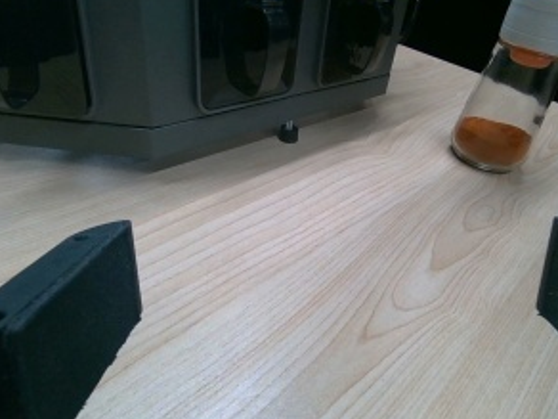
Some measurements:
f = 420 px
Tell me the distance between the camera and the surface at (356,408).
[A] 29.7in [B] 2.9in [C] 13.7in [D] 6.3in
[D] 6.3in
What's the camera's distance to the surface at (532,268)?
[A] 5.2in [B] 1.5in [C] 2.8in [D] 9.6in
[D] 9.6in
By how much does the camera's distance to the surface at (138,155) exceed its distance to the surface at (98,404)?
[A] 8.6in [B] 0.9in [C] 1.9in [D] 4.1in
[D] 4.1in
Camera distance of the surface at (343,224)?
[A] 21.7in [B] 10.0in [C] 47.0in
[B] 10.0in
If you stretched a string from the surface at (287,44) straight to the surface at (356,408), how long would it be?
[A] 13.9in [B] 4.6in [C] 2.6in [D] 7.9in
[D] 7.9in
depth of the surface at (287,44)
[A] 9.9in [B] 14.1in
[A] 9.9in
